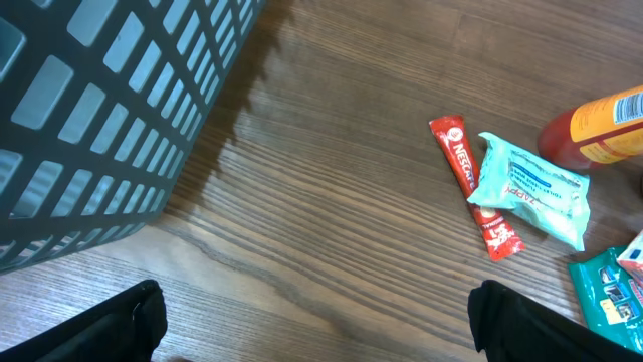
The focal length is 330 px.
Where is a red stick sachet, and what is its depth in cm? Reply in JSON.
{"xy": [503, 241], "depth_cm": 31.7}
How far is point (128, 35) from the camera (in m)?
0.154
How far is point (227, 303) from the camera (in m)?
0.306
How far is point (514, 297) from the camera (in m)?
0.081
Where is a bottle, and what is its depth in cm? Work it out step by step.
Position in the image: (593, 136)
Endpoints: (586, 104), (605, 163)
Size in the image = sqrt((605 - 586)^2 + (163 - 104)^2) = 62 px
Real size ≈ 5.6 cm
Depth = focal length * real size / size in the image = 330 * 5.6 / 62 = 29.8 cm
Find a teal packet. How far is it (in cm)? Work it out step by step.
Position in the image: (525, 186)
Endpoints: (481, 168), (589, 217)
Size in the image = sqrt((589 - 481)^2 + (217 - 168)^2) = 119 px
Real size ≈ 11.2 cm
Depth = focal length * real size / size in the image = 330 * 11.2 / 119 = 31.1 cm
